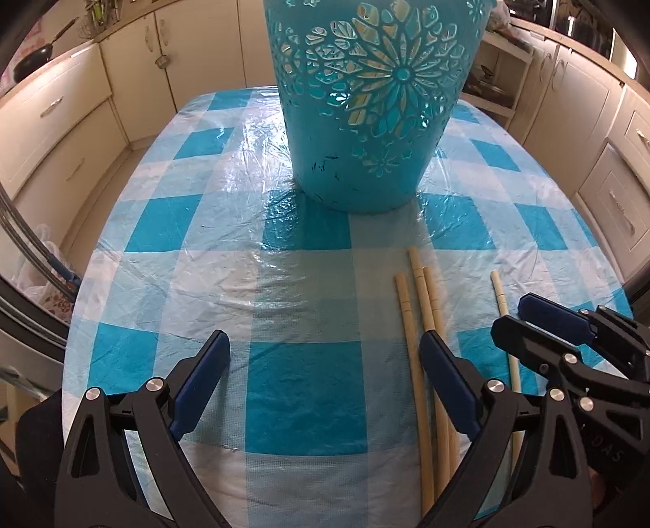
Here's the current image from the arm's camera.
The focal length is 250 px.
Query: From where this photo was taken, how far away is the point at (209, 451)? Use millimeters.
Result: 84 millimeters.
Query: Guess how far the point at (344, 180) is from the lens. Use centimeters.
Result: Its depth is about 14.3 centimeters.
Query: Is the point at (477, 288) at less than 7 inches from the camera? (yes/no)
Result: Yes.
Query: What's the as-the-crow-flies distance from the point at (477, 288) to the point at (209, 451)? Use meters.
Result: About 0.176 meters apart.
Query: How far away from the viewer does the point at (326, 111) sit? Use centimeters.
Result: Roughly 10.7 centimeters from the viewpoint.
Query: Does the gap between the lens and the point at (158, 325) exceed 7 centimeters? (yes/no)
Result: Yes.
